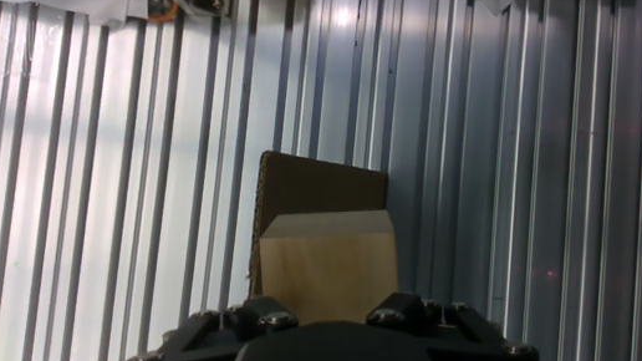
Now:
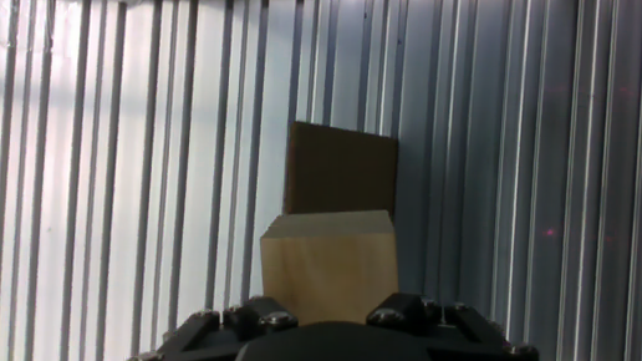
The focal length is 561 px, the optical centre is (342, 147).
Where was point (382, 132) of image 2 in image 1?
[371, 167]
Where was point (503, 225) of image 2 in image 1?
[498, 268]
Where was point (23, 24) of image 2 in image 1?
[1, 46]
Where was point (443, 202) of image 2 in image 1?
[434, 241]
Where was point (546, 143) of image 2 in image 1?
[544, 182]
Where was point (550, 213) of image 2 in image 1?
[548, 256]
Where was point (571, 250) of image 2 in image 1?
[571, 297]
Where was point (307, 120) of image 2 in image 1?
[293, 153]
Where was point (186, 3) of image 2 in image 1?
[170, 27]
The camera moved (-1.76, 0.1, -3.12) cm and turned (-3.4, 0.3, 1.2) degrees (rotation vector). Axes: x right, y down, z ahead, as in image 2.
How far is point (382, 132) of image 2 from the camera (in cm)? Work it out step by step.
Same point in image 1: (371, 167)
Lens distortion: small
With the camera's turn undone = (371, 167) rotated by (3.4, -0.3, -1.2) degrees = (368, 133)
Parallax in x = 368 − 382 = -14 px
Pixels from centre = 368 − 342 = 26 px
Depth = (focal length × move right − pixels from centre × move ahead) ÷ parallax = (561 × (-1.76) − 26 × (-3.12)) ÷ (-14) = (-987.36 − (-81.12)) ÷ (-14) = -906.24 ÷ (-14) = 64.7 cm
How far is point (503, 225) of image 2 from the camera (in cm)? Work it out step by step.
Same point in image 1: (498, 268)
Lens distortion: small
With the camera's turn undone = (498, 268) rotated by (3.4, -0.3, -1.2) degrees = (495, 230)
Parallax in x = 495 − 503 = -8 px, too small to triangulate
Depth by eye ≈ 64.9 cm
